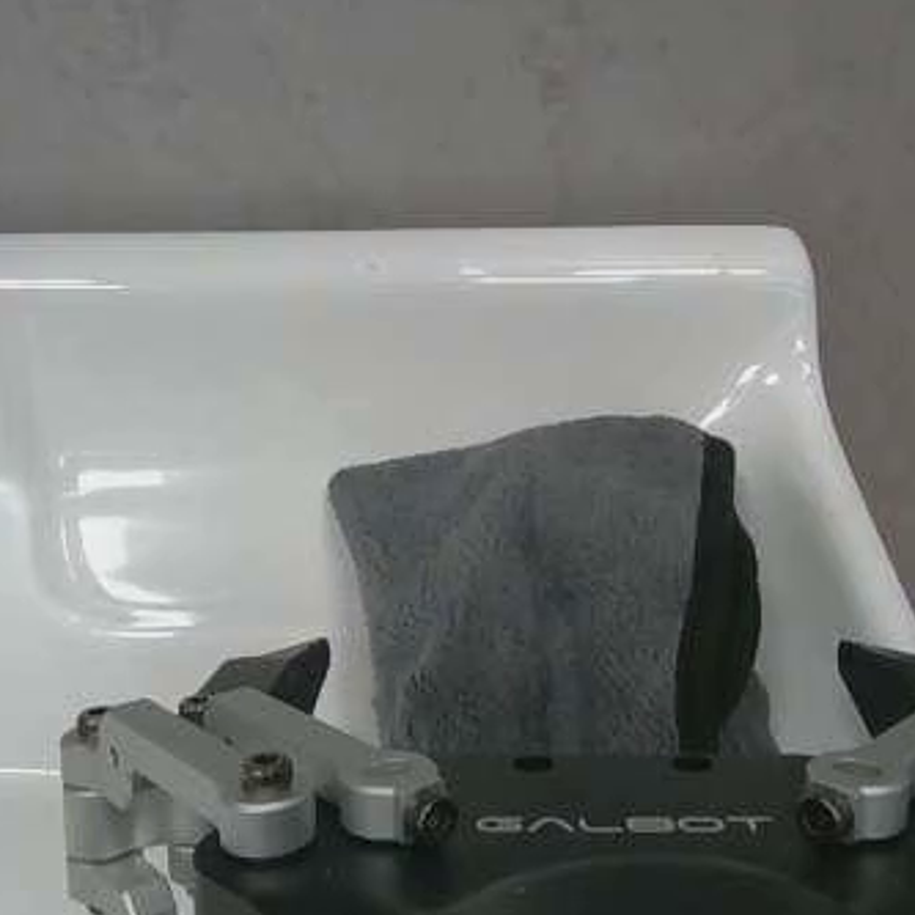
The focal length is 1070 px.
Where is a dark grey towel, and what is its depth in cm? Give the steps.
Position in the image: (556, 572)
Edges: (367, 616), (753, 577)
Apparent size = sqrt((753 - 367)^2 + (616 - 577)^2) = 388 px
Actual size ≈ 8.4 cm
Depth = focal length * actual size / apparent size = 1070 * 8.4 / 388 = 23.2 cm
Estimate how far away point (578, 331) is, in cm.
29.5
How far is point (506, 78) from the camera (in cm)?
28.2
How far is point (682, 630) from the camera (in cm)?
20.7
